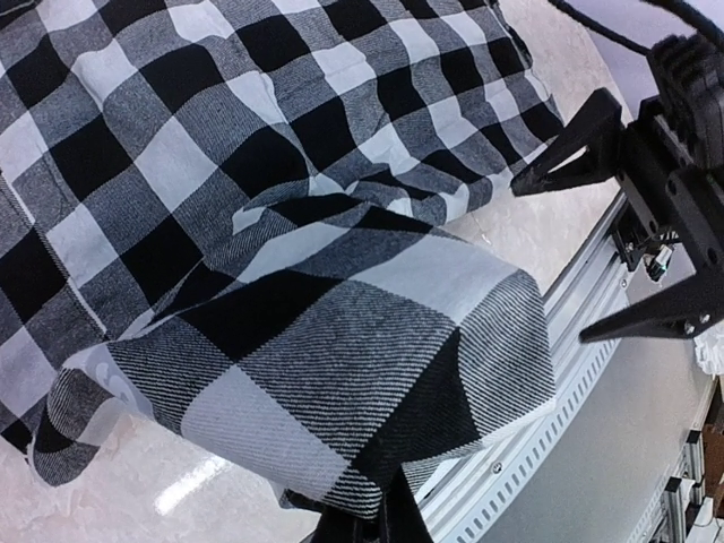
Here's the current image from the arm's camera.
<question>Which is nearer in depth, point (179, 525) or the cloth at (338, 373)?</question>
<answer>That's the cloth at (338, 373).</answer>
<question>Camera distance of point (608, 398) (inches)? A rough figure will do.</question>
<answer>15 inches from the camera.</answer>
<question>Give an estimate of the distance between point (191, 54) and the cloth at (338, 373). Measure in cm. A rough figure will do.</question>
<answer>Close to 23 centimeters.</answer>
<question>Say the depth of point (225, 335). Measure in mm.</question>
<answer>91 millimeters.</answer>
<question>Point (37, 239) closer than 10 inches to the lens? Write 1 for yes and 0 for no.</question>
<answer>1</answer>
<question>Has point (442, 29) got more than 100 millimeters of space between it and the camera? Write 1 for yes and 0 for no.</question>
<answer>1</answer>
